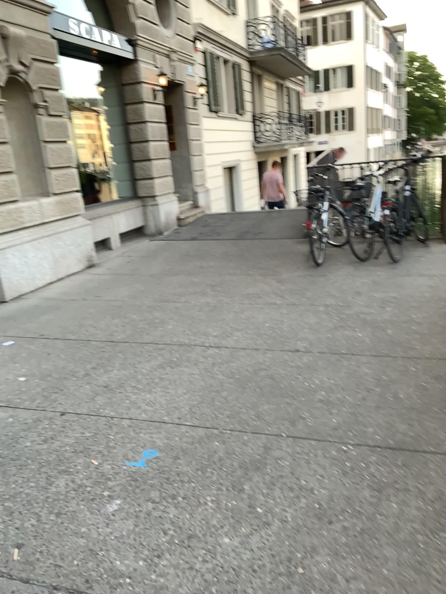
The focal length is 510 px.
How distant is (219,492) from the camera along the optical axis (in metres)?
2.24

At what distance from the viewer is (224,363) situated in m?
3.59

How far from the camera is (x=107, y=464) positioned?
249cm

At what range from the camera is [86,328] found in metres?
4.54

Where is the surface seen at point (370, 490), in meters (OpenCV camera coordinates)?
(0.63, 0.83, 2.18)

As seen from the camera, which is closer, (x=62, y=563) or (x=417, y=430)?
(x=62, y=563)

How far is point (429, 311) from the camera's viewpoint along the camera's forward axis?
14.1ft

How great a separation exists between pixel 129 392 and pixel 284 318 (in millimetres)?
1654

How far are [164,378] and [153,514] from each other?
1.34m

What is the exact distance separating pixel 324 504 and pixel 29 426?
172 centimetres

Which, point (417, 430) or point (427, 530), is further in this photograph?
point (417, 430)

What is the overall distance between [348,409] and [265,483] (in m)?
0.80

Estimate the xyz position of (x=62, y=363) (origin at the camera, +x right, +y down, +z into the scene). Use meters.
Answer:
(-1.19, 0.50, 3.77)

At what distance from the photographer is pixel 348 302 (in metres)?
4.68

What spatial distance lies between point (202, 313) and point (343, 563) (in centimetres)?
304

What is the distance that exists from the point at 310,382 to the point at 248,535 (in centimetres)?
136

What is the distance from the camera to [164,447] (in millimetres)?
2604

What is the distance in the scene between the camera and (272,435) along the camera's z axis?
2.65m

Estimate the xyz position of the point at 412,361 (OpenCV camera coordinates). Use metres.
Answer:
(1.27, 0.43, 3.39)

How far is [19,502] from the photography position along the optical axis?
7.44 feet
